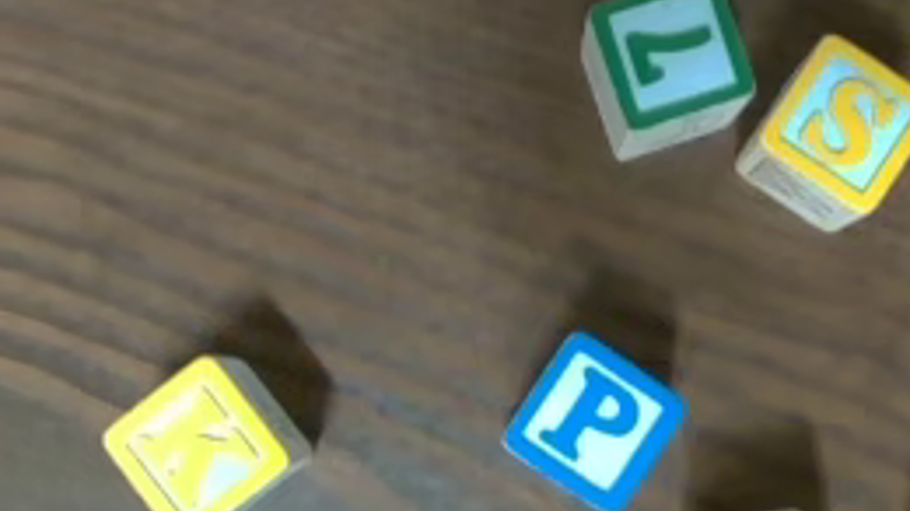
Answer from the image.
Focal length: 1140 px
Find the true width of the cube seen at (x=834, y=138). 1.2 inches
Find the depth of the cube seen at (x=834, y=138). 9.8 inches
